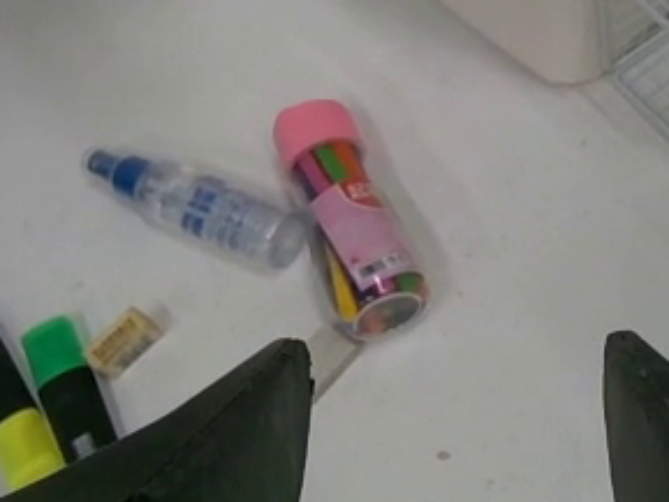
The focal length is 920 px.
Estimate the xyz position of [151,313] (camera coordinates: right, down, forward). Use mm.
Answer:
(-91, 32, 489)

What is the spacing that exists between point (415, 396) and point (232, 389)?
12.41 inches

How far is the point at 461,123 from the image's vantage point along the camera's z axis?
48.4cm

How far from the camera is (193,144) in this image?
1.735 feet

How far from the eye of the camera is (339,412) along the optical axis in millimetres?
435

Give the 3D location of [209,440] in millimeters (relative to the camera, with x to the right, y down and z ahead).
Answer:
(-13, 20, 102)

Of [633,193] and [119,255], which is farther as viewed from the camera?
[119,255]

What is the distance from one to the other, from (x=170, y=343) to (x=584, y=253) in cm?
21.1

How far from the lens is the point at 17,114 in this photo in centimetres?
57.7

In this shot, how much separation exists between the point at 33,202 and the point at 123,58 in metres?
0.102

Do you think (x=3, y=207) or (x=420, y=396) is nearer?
(x=420, y=396)

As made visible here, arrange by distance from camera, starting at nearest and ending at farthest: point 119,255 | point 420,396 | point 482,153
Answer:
point 420,396 → point 482,153 → point 119,255

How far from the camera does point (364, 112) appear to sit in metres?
0.505

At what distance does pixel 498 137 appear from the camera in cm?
47.4

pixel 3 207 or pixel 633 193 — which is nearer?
pixel 633 193

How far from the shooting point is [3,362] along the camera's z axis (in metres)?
0.490

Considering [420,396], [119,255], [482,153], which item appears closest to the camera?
[420,396]

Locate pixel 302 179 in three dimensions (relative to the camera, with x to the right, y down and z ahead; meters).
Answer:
(-0.014, -0.035, 0.458)

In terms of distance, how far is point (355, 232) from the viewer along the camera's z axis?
0.425 meters

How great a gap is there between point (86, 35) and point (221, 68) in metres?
0.098

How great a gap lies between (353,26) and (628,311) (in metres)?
0.236

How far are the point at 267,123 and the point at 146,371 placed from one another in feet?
0.488

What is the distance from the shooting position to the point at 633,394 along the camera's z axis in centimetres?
11.2
